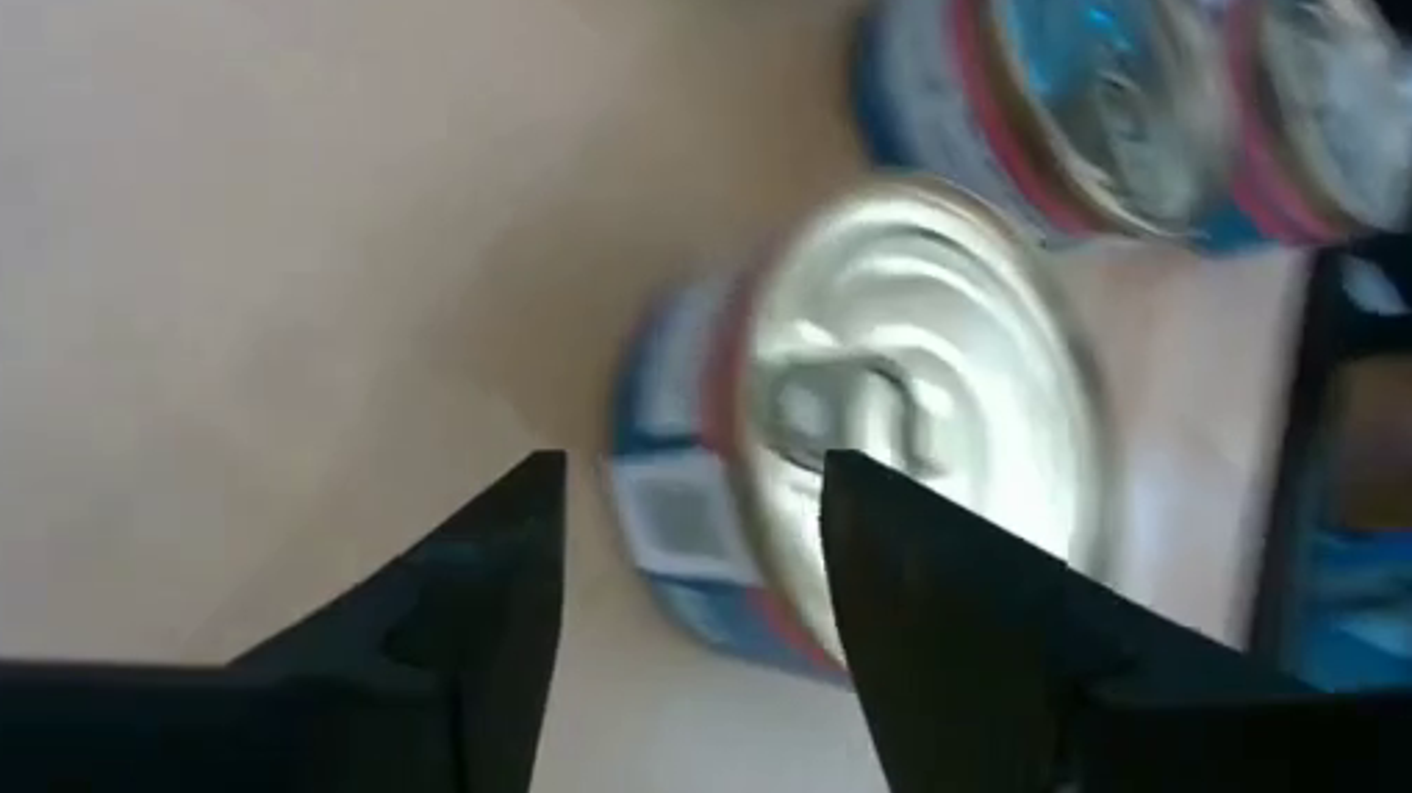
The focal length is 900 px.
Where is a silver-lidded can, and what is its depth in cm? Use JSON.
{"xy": [886, 342], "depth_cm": 13.6}
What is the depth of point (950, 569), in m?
0.074
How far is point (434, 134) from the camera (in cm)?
15.0
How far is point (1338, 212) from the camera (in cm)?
24.0
